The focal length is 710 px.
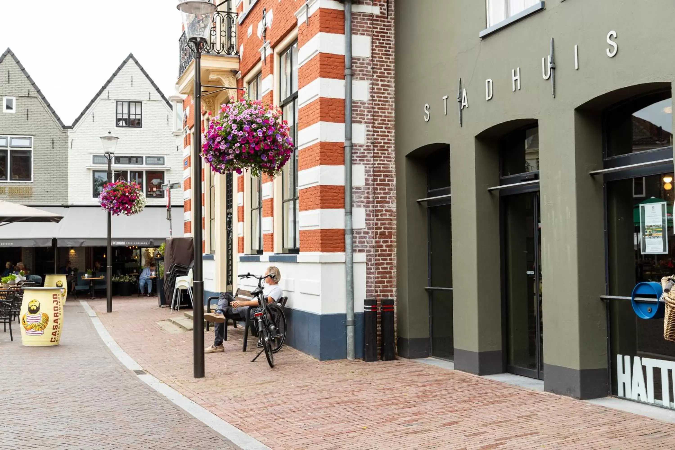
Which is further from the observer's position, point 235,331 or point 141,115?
point 141,115

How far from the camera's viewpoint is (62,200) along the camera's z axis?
29422mm

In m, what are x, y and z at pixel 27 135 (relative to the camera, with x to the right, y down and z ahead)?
(-12.89, -3.73, 29.42)

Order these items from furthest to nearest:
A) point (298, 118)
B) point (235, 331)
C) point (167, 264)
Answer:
point (167, 264) > point (235, 331) > point (298, 118)

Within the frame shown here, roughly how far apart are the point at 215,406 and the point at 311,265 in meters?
3.71

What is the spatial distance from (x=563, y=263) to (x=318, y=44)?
519cm

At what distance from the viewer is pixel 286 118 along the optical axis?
12875 mm

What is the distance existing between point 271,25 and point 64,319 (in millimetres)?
10402

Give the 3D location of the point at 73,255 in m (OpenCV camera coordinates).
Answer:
(-11.46, 1.34, 30.77)

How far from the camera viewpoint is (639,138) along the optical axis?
7109 mm

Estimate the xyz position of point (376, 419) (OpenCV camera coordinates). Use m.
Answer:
(0.37, 1.86, 6.74)

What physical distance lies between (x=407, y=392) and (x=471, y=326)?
1.61 metres

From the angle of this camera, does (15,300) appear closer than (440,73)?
No

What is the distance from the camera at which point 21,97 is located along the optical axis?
96.8 feet

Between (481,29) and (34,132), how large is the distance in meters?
25.1

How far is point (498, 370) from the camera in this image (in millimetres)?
9109

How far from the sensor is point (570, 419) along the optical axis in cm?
652

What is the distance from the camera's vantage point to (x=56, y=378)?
31.0 ft

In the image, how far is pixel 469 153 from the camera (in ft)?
30.3

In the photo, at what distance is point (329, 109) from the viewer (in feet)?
35.2

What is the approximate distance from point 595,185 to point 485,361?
111 inches

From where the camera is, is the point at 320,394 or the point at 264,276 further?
the point at 264,276

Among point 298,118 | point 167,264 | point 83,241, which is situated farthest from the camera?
point 83,241
